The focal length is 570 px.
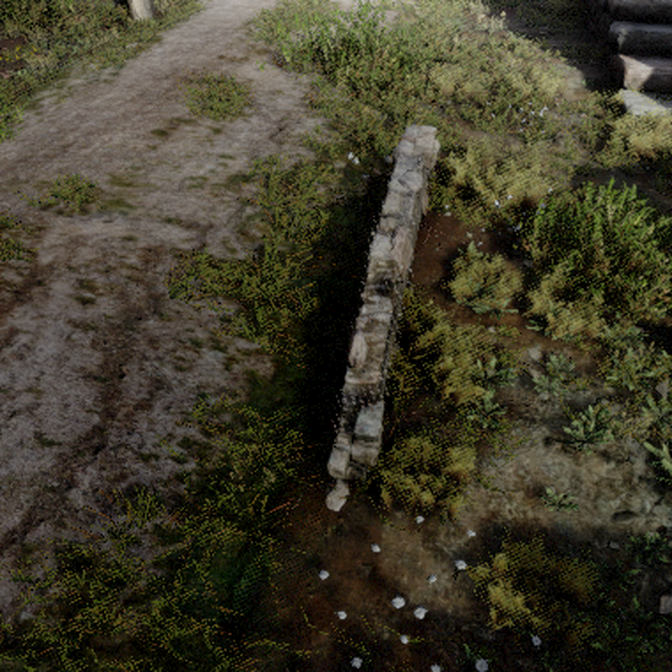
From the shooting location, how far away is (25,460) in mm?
3306

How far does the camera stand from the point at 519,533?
320cm

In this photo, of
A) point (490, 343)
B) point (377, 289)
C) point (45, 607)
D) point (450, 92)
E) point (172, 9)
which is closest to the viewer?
point (45, 607)

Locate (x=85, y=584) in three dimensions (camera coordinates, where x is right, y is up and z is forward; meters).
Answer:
(-1.28, -1.28, 2.79)

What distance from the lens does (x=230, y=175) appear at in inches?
226

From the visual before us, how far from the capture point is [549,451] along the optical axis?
3.61m

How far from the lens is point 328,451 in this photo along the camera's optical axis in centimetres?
362

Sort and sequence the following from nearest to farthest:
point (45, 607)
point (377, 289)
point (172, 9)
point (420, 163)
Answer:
point (45, 607)
point (377, 289)
point (420, 163)
point (172, 9)

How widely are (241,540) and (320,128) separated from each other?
4.91 m

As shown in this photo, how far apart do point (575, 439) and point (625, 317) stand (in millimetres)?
1359

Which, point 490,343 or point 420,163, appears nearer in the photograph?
point 490,343

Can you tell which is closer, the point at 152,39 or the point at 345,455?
the point at 345,455

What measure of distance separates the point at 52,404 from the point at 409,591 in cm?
251

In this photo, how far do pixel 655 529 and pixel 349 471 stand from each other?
1.82 meters

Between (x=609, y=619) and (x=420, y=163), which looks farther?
(x=420, y=163)

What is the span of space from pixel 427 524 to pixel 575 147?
482 centimetres

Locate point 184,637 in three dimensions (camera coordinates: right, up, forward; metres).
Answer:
(-0.75, -1.50, 2.66)

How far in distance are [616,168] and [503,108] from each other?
1665mm

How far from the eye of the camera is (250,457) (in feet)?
11.2

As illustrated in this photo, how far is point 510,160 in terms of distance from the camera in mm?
5917

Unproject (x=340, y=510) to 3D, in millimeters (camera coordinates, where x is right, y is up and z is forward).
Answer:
(27, -1062, 3321)

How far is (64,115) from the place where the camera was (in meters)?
6.73

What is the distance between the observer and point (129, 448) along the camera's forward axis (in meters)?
3.37
